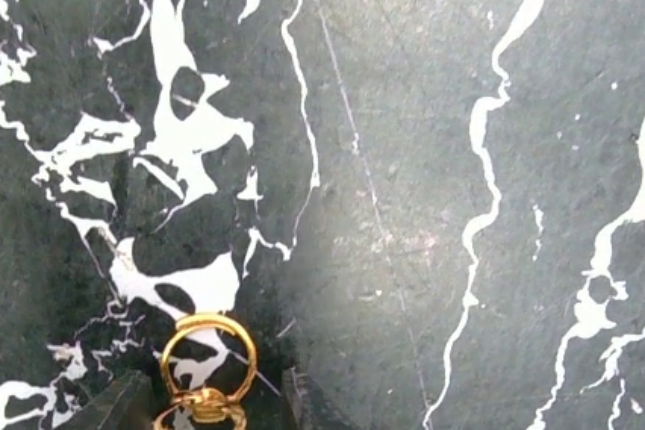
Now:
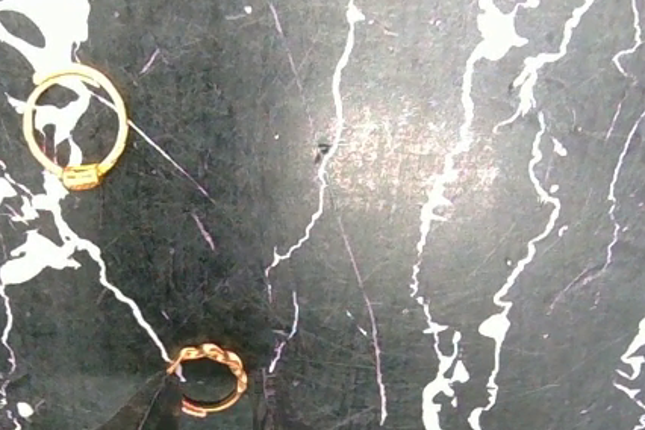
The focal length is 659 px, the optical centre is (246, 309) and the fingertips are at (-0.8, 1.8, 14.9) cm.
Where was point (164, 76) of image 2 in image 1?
[297, 341]
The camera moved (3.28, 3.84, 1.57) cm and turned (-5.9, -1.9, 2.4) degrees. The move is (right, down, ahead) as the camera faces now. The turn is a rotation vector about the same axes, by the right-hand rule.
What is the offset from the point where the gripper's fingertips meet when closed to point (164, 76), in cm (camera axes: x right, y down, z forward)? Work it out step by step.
In image 1: (297, 341)
Lens distortion: small
With the camera's turn undone = (297, 341) rotated by (5.9, 1.9, -2.4) degrees = (319, 270)
Parallax in y = 270 - 76 = 194 px
Pixels from centre = 270 - 309 = -39 px
Depth = (focal length * move down - pixels from centre * move ahead) / parallax = (659 * 3.84 - (-39) * 1.57) / 194 = (2530.56 - (-61.23)) / 194 = 2591.79 / 194 = 13.4 cm
Right of the camera = (x - centre x) * depth / focal length = (164 - 246) * 13.4 / 659 = -1.7 cm
Down from the camera = (y - centre y) * depth / focal length = (76 - 309) * 13.4 / 659 = -4.7 cm
From the fingertips = (right, down, depth) - fingertips = (-1.7, -4.7, 13.4) - (-0.8, 1.8, 14.9) = (-0.9, -6.5, -1.5) cm
Is that point where the fingertips would close? no
